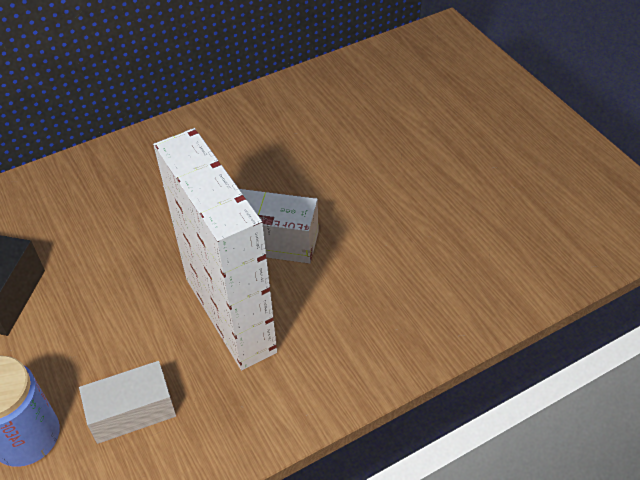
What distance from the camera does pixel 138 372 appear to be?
3.412 ft

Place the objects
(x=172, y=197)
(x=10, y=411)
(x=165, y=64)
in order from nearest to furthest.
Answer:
(x=10, y=411)
(x=172, y=197)
(x=165, y=64)

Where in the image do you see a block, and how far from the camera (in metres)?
(126, 402), 1.012 metres

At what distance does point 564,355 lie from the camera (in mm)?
2121

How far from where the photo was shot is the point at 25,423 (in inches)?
37.51

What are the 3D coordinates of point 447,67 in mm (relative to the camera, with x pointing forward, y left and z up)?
(1511, -240, 324)

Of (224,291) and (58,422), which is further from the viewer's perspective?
(58,422)

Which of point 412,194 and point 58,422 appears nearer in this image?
point 58,422

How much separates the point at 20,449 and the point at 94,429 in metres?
0.09

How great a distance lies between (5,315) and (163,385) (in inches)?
10.72

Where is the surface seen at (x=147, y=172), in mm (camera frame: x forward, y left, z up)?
(1348, 289, 113)

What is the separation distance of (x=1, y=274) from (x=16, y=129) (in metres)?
0.43

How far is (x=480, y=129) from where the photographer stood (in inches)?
55.09

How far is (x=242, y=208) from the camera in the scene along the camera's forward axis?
91.6 cm

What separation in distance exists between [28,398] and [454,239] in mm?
652

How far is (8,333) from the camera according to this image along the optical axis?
1.14 m

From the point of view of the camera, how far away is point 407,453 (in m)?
1.95

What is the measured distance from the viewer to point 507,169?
133.5 centimetres
